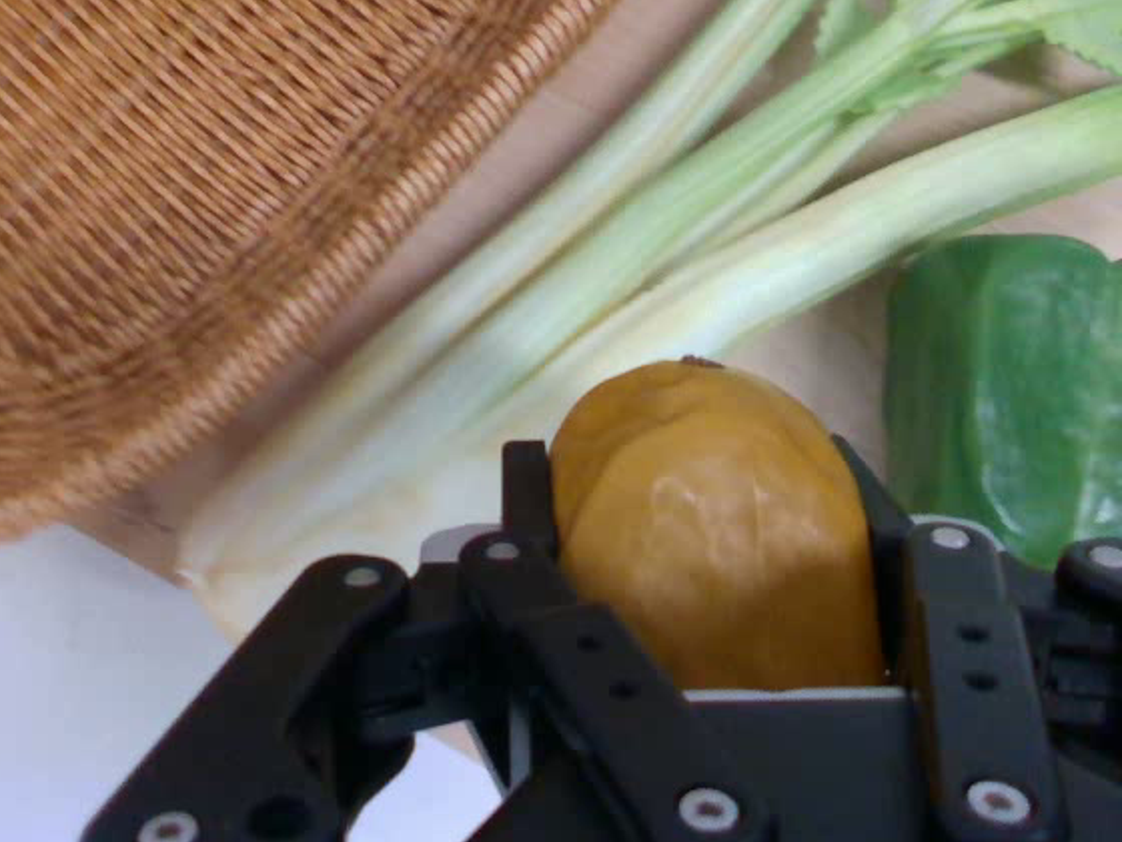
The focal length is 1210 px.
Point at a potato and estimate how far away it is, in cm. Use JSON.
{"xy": [722, 534], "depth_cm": 15.3}
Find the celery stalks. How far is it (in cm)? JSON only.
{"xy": [720, 217], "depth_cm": 30.5}
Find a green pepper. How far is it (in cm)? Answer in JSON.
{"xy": [1012, 385], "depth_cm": 26.0}
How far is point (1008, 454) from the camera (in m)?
0.26
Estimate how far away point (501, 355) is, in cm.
29.0
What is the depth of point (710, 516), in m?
0.15
